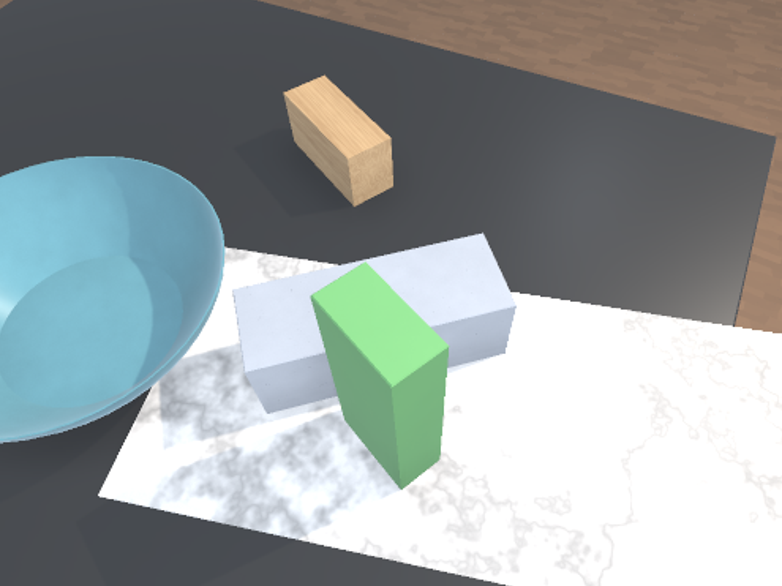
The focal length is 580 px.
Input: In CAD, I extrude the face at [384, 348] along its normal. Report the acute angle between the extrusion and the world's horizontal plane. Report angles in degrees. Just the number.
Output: 90
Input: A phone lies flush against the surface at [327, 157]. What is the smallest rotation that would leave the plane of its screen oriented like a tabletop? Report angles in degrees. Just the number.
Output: 90
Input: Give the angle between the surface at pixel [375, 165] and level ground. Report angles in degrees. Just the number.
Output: 90
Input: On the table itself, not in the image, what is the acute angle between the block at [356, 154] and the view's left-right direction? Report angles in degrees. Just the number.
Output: 55
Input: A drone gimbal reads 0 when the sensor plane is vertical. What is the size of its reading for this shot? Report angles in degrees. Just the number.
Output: 54
